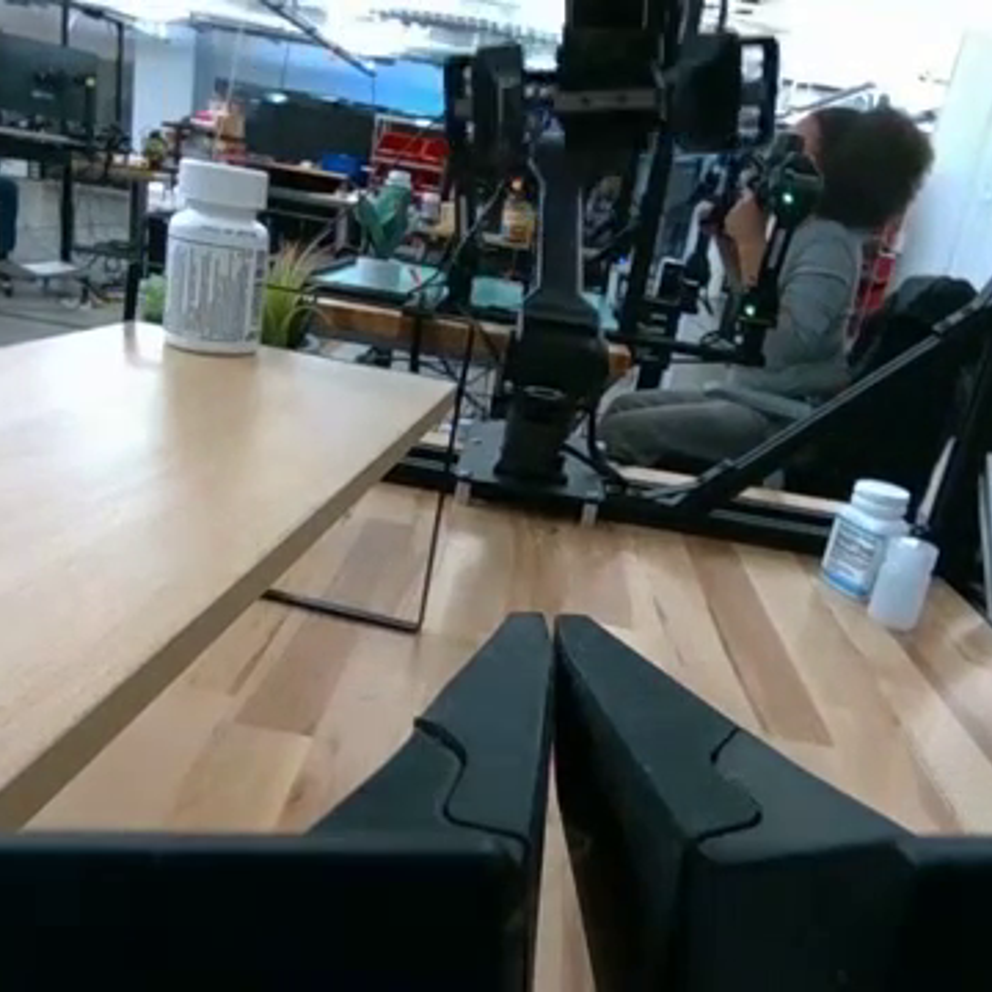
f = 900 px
Tell me the coordinates of the white-capped medicine bottle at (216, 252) in the camera's frame of reference, where the axes are x right, y down, z forward, in cm.

-13.2, -12.5, 44.1

